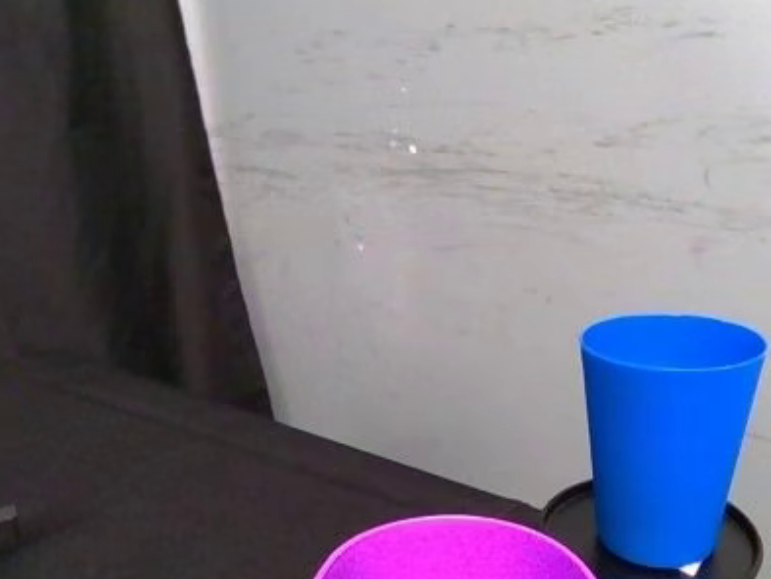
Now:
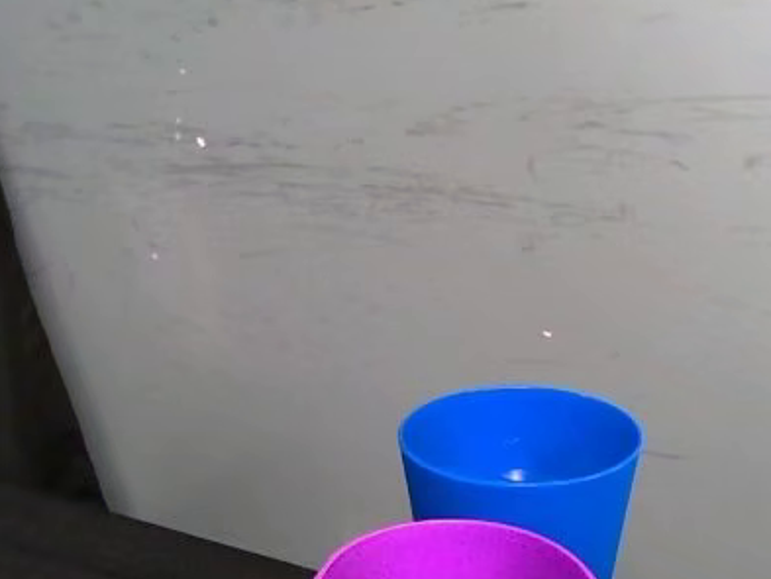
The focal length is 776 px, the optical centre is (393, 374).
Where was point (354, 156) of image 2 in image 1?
[545, 163]
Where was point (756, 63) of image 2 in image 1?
out of view
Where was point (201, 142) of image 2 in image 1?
[412, 149]
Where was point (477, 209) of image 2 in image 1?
[653, 213]
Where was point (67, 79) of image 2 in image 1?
[305, 95]
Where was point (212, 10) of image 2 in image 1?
[435, 38]
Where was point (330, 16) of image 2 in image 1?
[536, 44]
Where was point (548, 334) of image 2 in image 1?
hidden
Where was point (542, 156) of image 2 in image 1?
[717, 167]
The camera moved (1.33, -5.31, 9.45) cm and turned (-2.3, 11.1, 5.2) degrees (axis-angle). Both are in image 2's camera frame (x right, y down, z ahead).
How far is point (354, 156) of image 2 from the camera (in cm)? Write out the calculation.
Match in image 1: (545, 163)
Lens distortion: small
With the camera's turn undone = (545, 163) rotated by (2.3, -11.1, -5.2) degrees = (373, 127)
Parallax in y = 127 - 156 = -29 px
Pixels from centre = 127 - 374 = -247 px
Depth = (focal length · move down - pixels from centre · move ahead) / parallax = (776 · (-5.31) - (-247) · 9.45) / (-29) = (-4120.56 - (-2334.15)) / (-29) = -1786.41 / (-29) = 61.6 cm
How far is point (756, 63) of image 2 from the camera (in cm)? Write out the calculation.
Match in image 1: out of view, so can't triangulate
Depth ≈ 45.8 cm
